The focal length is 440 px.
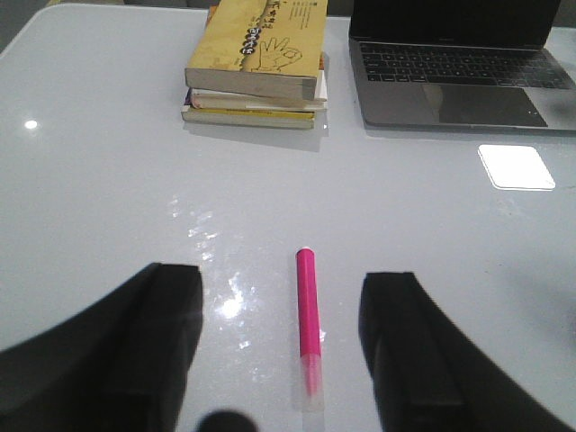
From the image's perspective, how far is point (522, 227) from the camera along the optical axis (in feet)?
1.414

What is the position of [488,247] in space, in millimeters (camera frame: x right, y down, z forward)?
(184, 48, 411)

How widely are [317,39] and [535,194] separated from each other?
0.976 feet

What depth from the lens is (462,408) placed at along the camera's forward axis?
7.0cm

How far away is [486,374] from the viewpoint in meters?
0.076

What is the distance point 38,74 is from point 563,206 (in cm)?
63.5

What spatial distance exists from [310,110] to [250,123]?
7.2 cm

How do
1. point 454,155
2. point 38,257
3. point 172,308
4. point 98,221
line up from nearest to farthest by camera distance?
point 172,308, point 38,257, point 98,221, point 454,155

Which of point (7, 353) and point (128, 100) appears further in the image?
point (128, 100)

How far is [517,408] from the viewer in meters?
0.068

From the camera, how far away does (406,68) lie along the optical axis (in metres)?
0.612

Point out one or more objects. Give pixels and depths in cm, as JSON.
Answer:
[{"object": "pink marker", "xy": [308, 320], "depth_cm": 33.4}]

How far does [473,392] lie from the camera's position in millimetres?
72

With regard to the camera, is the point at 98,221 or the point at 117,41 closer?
the point at 98,221

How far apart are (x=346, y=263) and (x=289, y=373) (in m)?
0.111

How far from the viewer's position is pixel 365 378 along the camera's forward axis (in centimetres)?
32.0

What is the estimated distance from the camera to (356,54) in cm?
63.5

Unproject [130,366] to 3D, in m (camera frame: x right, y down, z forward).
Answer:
(-0.028, 0.030, 0.079)
